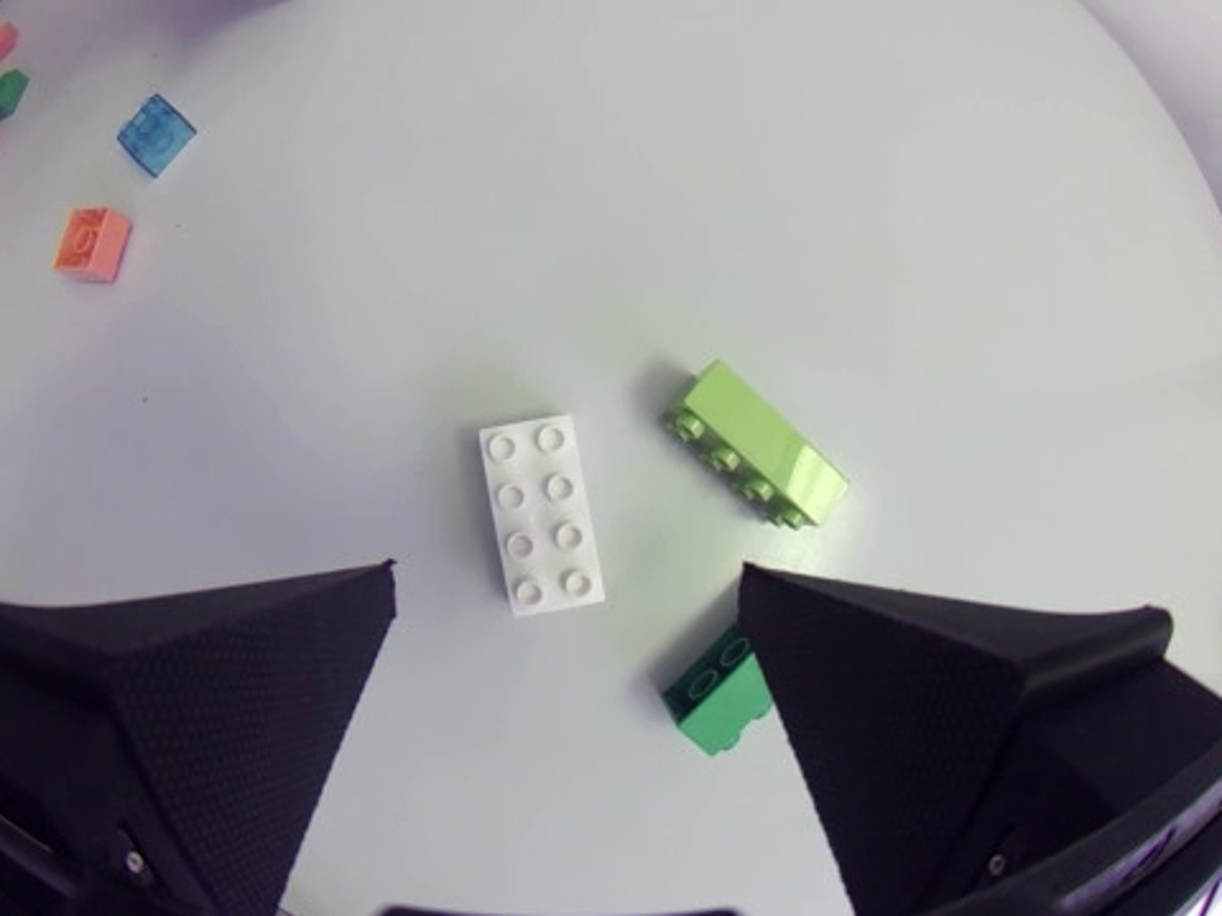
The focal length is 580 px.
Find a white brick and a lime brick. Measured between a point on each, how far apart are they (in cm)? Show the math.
White brick: pixel (549, 514), depth: about 18.7 cm
Lime brick: pixel (758, 442), depth: about 18.0 cm
Difference in the image plane: about 7.1 cm
Depth difference = 18.7 - 18.0 = 0.7 cm
Straight-line distance = sqrt(difference in the image plane^2 + depth difference^2) = sqrt(7.1^2 + 0.7^2) = 7.1 cm
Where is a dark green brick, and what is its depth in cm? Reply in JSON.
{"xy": [715, 695], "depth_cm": 17.1}
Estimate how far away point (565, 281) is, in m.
0.214
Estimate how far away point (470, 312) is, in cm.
21.1
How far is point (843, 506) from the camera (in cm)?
21.1
